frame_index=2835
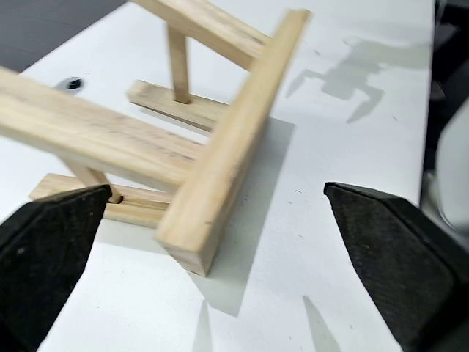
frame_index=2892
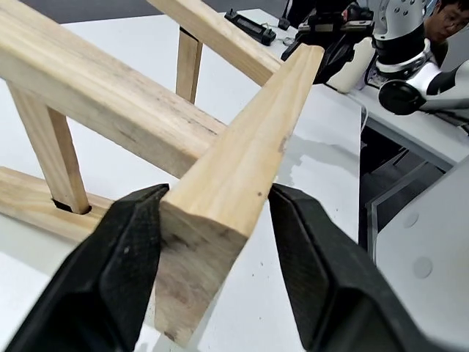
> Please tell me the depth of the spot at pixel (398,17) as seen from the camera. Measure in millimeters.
307 millimetres
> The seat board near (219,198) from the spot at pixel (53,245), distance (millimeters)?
199 millimetres
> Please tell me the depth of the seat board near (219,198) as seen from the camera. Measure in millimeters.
68 millimetres
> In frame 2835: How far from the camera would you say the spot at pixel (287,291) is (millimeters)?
194 millimetres
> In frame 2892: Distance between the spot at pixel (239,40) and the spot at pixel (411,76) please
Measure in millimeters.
327 millimetres
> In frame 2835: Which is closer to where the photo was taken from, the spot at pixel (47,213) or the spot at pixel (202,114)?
the spot at pixel (47,213)
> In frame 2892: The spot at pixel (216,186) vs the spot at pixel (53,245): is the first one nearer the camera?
yep
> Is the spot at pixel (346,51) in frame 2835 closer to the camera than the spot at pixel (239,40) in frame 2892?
nope
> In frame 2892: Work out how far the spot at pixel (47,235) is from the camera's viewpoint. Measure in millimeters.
195 millimetres
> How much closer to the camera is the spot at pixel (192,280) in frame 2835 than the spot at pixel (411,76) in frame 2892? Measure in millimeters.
155 millimetres
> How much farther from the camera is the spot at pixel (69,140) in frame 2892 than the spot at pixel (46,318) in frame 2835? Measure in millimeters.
70 millimetres
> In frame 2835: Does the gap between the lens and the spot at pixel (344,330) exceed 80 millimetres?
yep
